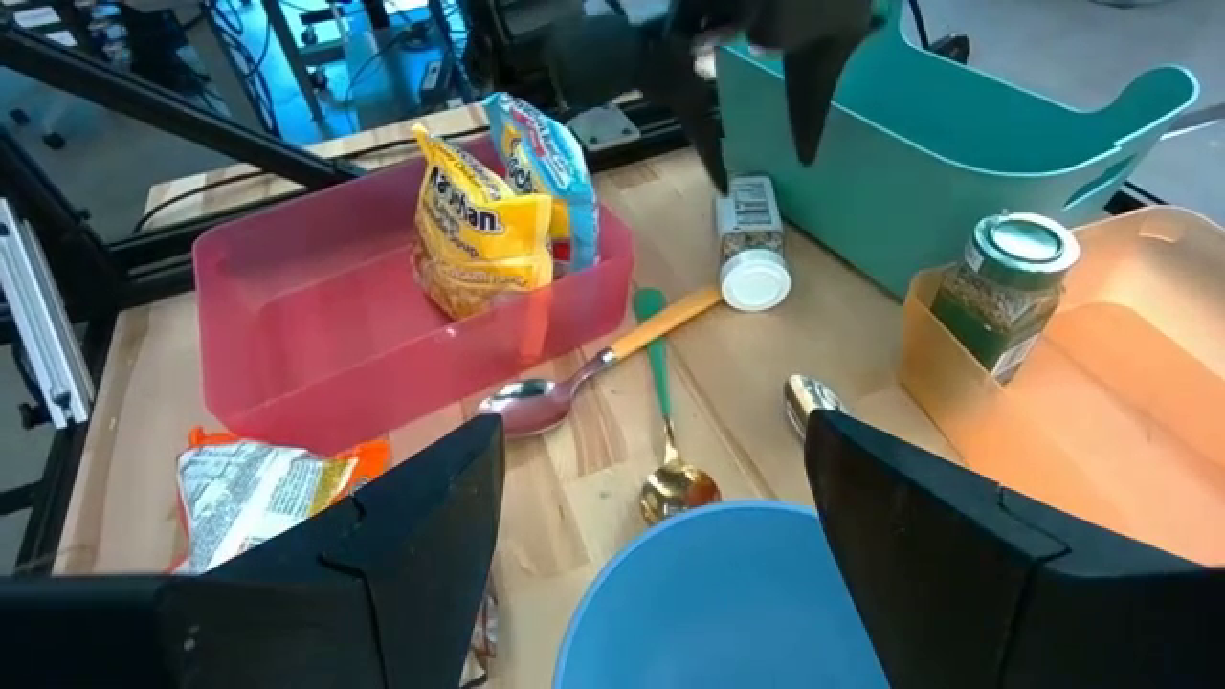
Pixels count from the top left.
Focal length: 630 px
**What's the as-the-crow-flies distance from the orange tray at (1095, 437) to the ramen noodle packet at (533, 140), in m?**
It's about 0.362 meters.

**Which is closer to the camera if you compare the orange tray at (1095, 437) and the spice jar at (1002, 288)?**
The spice jar, it seems.

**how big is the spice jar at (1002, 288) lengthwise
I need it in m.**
Around 0.071 meters, longest side.

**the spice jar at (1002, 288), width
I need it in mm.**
I'd put it at 49 millimeters.

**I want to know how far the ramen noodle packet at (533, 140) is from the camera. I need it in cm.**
I'd estimate 38.6 centimeters.

